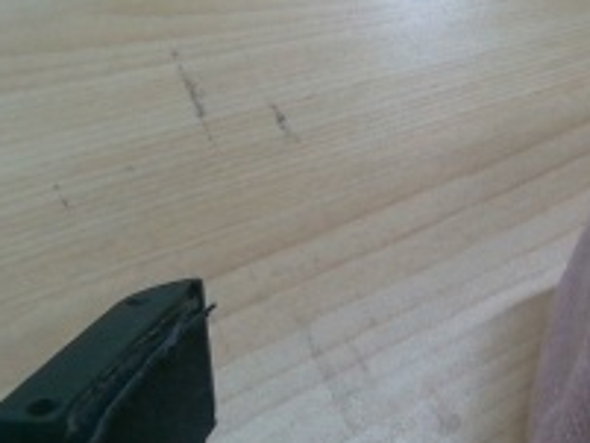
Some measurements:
* **point (60, 420)-to-point (515, 66) depth gap:** 14cm
* **point (550, 259)-to-point (242, 16) depth gap:** 5cm
* **point (441, 227)-to-point (107, 51) depth gap:** 4cm
* **Distance (point (459, 382), point (107, 51)):** 15cm
* **depth at point (459, 382):** 15cm
* **distance between point (441, 227) and point (60, 420):** 13cm
